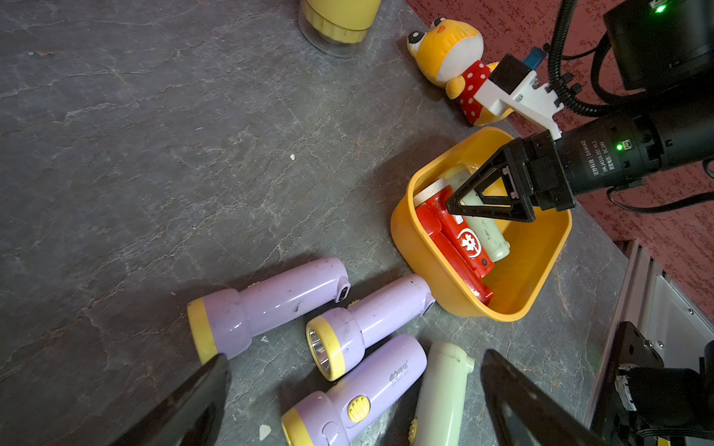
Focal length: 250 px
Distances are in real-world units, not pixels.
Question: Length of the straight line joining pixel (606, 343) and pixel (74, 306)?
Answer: 59.1 centimeters

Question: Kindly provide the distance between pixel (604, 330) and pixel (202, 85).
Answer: 61.4 centimeters

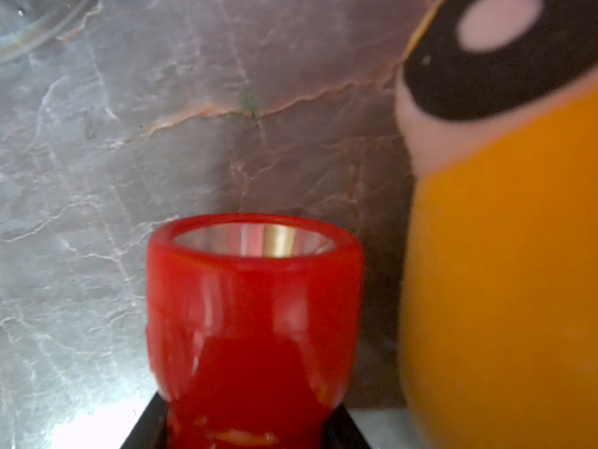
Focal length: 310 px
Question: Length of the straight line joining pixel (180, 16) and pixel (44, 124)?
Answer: 5.2 centimeters

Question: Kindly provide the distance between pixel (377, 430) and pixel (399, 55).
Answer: 10.5 centimeters

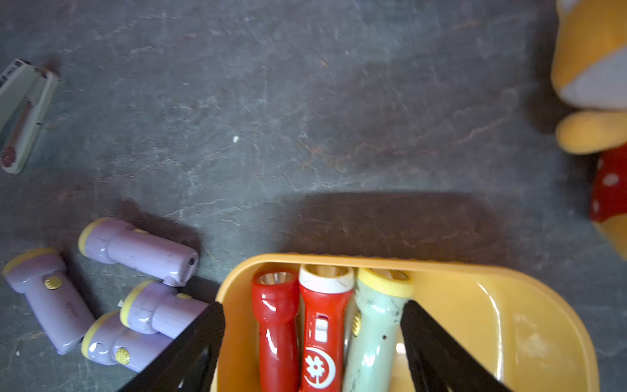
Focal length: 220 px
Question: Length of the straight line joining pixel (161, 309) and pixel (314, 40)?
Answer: 30.6 centimeters

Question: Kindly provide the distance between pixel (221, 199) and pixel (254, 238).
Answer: 5.8 centimeters

